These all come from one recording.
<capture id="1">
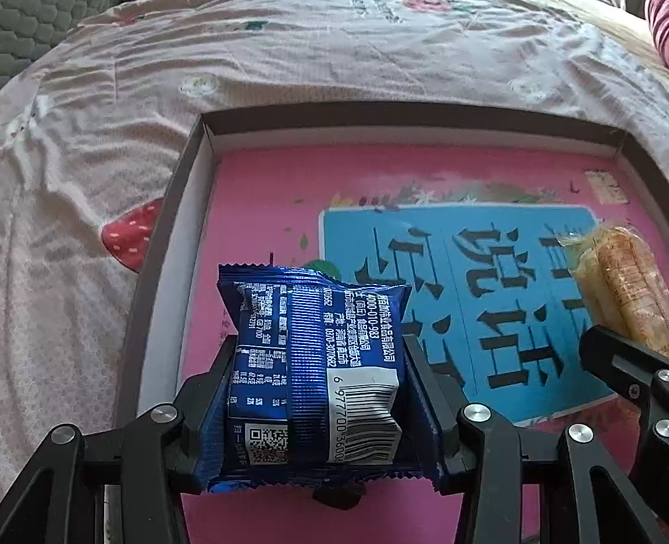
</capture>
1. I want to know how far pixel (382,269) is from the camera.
about 6.2 inches
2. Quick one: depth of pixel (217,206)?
about 7.0 inches
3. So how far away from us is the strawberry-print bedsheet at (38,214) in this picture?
about 7.0 inches
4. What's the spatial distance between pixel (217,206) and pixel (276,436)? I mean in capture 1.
about 5.0 inches
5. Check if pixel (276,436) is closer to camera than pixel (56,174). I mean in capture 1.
yes
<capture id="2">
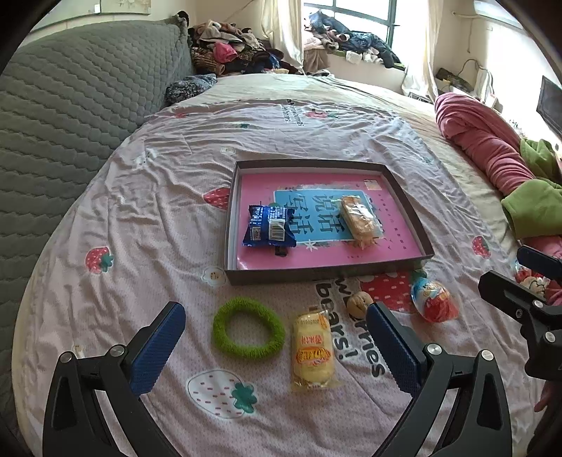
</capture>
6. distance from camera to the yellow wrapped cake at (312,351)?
about 7.8 inches
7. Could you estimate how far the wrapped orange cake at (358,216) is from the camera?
about 12.1 inches
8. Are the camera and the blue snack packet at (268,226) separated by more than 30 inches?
no
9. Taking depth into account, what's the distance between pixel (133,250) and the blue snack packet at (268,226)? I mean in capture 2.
about 8.5 inches
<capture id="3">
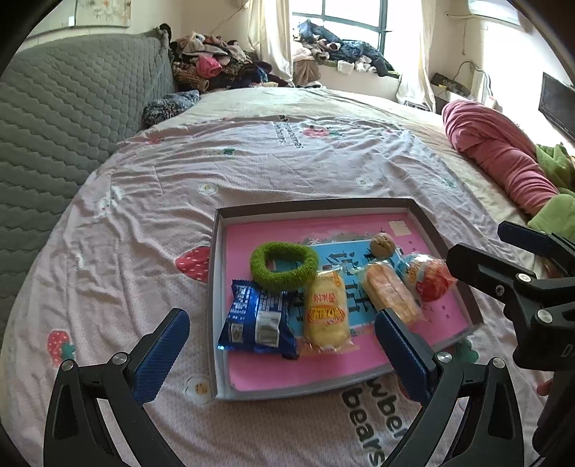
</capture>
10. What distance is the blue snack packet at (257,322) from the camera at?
about 7.4 inches
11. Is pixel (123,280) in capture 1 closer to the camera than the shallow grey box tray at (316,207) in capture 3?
yes
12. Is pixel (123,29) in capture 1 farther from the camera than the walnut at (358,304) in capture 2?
yes
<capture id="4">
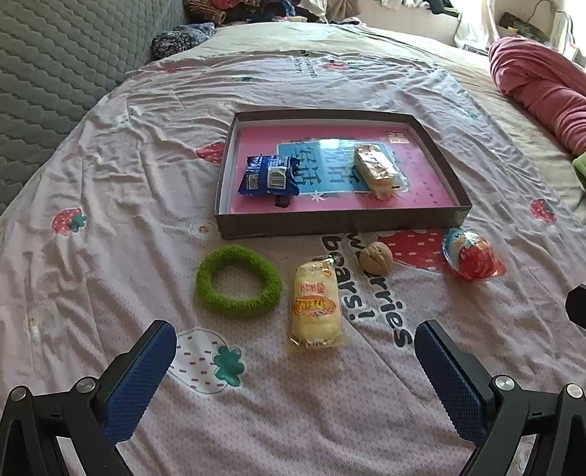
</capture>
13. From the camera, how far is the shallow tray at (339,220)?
about 11.7 inches
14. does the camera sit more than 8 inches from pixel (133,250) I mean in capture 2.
yes
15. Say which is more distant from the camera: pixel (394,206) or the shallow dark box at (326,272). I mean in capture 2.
pixel (394,206)
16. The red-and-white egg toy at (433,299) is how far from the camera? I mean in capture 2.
about 8.1 inches
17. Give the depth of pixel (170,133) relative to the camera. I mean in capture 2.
about 20.1 inches
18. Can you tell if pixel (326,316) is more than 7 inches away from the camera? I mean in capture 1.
no
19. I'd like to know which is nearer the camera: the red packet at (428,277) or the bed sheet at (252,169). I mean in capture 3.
the red packet
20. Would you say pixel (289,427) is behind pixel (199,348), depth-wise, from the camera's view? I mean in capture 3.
no
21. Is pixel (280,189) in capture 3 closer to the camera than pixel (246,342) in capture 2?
no
